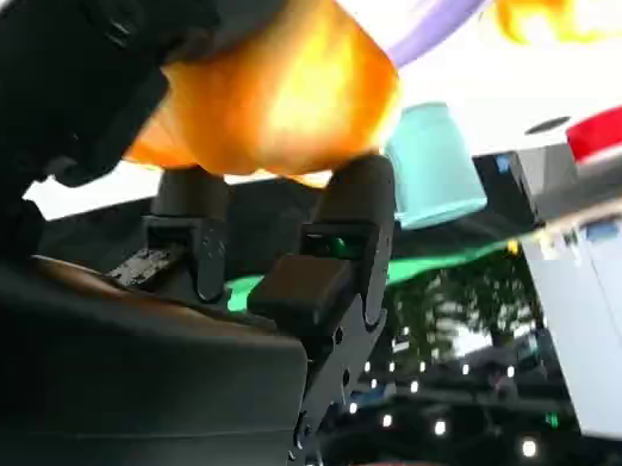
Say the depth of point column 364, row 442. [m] 5.19
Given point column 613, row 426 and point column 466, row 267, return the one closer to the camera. point column 613, row 426
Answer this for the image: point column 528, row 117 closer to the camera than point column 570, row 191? Yes.
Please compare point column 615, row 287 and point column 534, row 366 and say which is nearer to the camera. point column 615, row 287
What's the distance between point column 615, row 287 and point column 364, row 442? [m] 3.87
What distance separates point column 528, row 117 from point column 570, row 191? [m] 1.60
